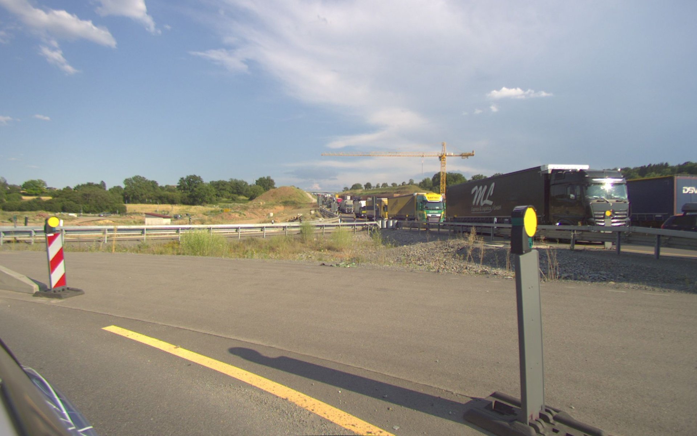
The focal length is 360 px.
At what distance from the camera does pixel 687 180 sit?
869 inches

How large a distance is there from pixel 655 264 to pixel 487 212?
1679cm

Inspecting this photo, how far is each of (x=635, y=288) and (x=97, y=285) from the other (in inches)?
412

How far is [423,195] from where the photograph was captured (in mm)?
40129

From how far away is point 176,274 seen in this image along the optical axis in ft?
29.3

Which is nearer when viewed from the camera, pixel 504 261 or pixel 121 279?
pixel 121 279

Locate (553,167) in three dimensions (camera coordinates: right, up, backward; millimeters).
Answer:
(11414, 2608, -19606)

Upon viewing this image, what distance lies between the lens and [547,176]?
64.3ft

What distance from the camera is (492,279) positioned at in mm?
7518

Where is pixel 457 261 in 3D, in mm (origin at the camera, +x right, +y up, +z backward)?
(4569, -1738, -14473)

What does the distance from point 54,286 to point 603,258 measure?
13.3m

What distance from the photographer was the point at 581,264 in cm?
1027

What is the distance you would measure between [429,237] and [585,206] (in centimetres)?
952

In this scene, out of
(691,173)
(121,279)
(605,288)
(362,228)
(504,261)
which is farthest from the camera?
(362,228)

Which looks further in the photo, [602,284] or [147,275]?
[147,275]

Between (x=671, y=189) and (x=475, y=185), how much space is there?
11.7 meters

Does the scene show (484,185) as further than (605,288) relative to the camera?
Yes

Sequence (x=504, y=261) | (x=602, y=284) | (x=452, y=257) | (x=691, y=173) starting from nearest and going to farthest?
1. (x=602, y=284)
2. (x=504, y=261)
3. (x=452, y=257)
4. (x=691, y=173)

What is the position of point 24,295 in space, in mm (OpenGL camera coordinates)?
(-6140, -1481, -6976)

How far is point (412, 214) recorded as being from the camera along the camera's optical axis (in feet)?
143

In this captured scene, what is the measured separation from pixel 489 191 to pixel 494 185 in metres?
0.70

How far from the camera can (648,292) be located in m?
6.09

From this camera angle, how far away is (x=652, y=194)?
24.2 meters
